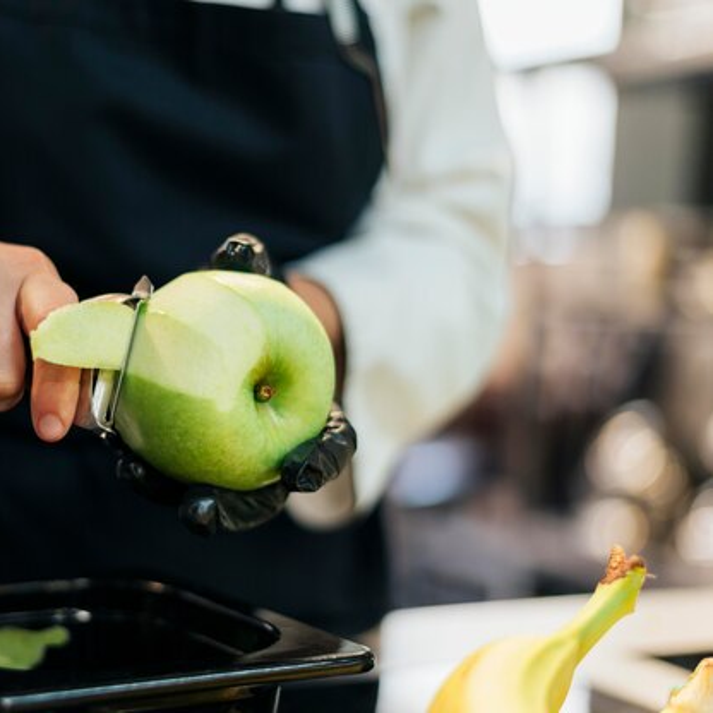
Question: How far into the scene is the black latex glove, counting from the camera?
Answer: Approximately 79.6 centimetres

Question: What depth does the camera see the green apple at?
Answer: Approximately 76.6 centimetres

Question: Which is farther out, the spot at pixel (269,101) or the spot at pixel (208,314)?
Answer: The spot at pixel (269,101)

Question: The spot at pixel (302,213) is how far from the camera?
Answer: Approximately 116.5 centimetres

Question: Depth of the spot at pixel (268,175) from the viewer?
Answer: Approximately 114.8 centimetres

